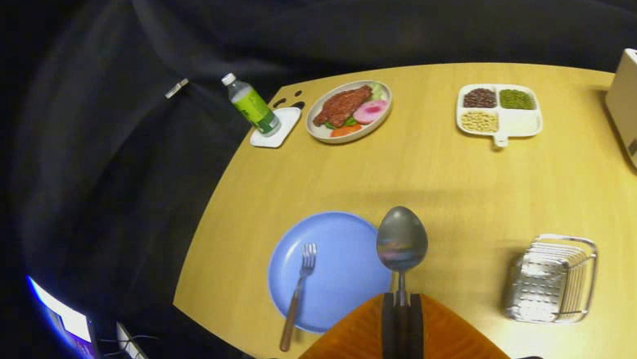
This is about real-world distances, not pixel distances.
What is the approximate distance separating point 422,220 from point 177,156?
0.925m

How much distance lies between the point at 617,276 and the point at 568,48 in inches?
25.08

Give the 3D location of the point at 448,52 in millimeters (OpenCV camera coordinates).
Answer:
(307, -394, 571)

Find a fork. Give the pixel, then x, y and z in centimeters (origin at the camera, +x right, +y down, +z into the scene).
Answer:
[298, 293], at (-4.1, 19.0, 36.9)

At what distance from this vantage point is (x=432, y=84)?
1.818 feet

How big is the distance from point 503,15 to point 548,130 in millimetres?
361

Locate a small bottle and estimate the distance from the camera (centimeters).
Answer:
(252, 104), 62.8 centimeters

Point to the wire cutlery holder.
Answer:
(553, 278)

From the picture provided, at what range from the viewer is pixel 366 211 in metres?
0.426

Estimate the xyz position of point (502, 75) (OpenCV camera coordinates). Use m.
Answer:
(0.397, -0.290, 0.469)

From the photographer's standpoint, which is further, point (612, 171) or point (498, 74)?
point (498, 74)

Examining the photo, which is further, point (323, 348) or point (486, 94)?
point (486, 94)

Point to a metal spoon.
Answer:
[401, 241]

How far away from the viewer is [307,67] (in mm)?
798

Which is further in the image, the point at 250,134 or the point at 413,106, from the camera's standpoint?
the point at 250,134

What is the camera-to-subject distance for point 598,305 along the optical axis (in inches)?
5.95

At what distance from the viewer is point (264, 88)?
37.32 inches

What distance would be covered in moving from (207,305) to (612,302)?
2.304 feet

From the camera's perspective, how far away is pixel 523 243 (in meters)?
0.264

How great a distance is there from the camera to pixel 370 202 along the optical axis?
1.418 ft

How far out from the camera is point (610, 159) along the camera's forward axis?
235 mm

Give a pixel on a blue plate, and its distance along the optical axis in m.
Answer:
(346, 277), 0.364 m
